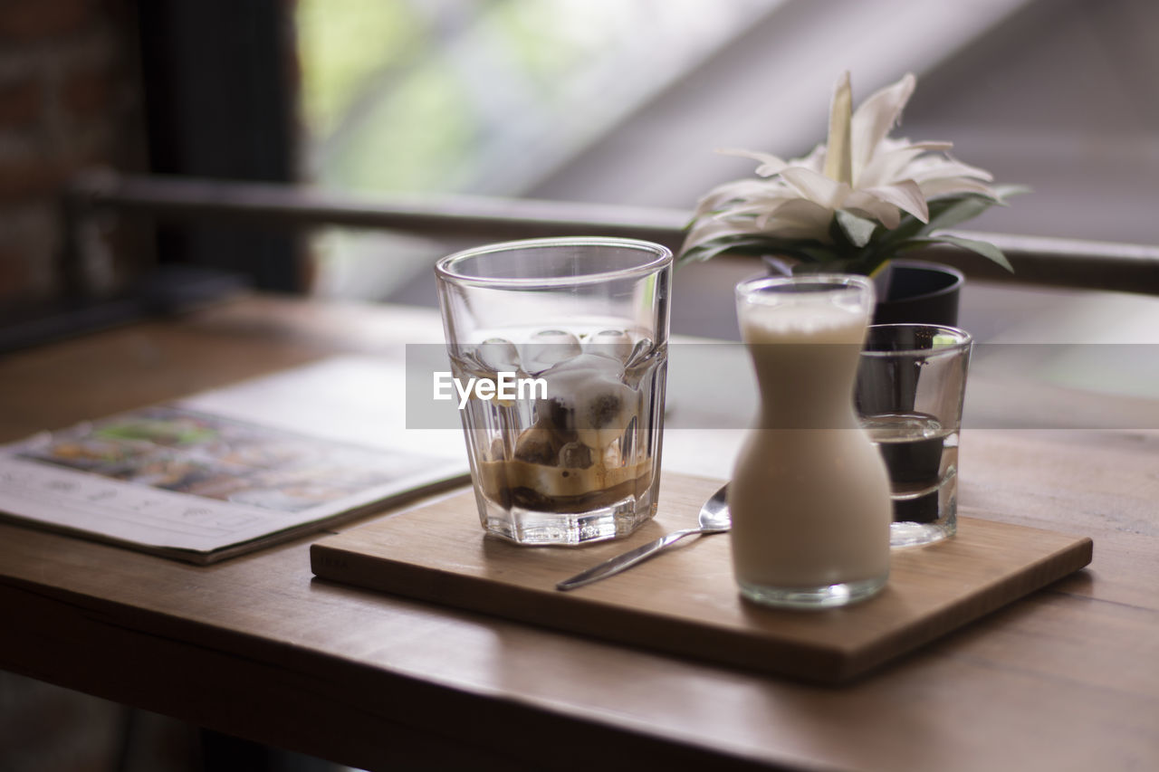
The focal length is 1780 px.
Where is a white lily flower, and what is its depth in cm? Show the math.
Pixel: (839, 178)
Edge pixels: (694, 220), (951, 147)
Size in the image = sqrt((951 - 694)^2 + (220 - 147)^2) = 267 px
Physical size: about 11.4 cm
Depth = focal length * physical size / size in the image = 1780 * 11.4 / 267 = 76.0 cm
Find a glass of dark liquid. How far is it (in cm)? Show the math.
Pixel: (917, 422)
Edge pixels: (907, 325), (924, 543)
Size in the image = sqrt((924 - 907)^2 + (543 - 325)^2) = 219 px
Physical size: about 8.2 cm
Depth = focal length * physical size / size in the image = 1780 * 8.2 / 219 = 66.6 cm
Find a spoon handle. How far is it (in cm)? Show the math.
Pixel: (624, 560)
Edge pixels: (557, 589), (699, 528)
Size in the image = sqrt((699 - 557)^2 + (589 - 528)^2) = 155 px
Physical size: about 5.7 cm
Depth = focal length * physical size / size in the image = 1780 * 5.7 / 155 = 65.5 cm
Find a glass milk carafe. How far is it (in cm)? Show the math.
Pixel: (807, 449)
Edge pixels: (802, 277), (811, 606)
Size in the image = sqrt((811 - 802)^2 + (606 - 277)^2) = 329 px
Physical size: about 11.2 cm
Depth = focal length * physical size / size in the image = 1780 * 11.2 / 329 = 60.6 cm
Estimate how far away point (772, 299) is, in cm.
60.1
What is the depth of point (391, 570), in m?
0.671
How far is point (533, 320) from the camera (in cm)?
70.1
